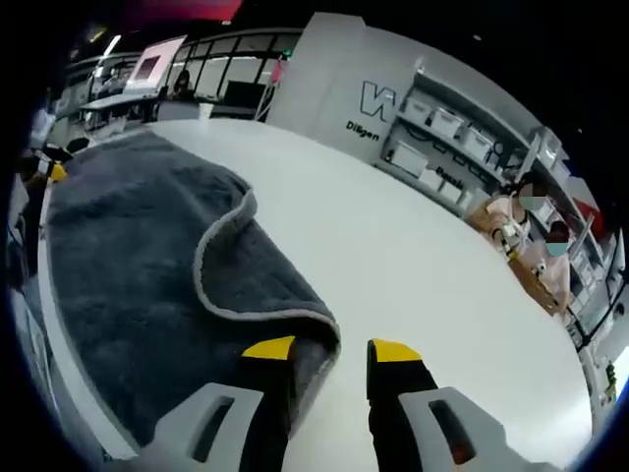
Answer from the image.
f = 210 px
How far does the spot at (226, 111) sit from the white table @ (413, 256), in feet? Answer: 9.5
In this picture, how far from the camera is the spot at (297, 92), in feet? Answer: 7.6
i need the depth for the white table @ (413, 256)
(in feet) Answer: 1.1
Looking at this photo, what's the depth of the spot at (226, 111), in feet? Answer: 6.9
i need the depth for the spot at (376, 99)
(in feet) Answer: 7.1
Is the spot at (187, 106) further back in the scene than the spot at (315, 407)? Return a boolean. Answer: True
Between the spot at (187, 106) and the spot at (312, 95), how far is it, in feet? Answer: 5.4
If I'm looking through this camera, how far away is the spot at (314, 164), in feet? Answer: 1.9
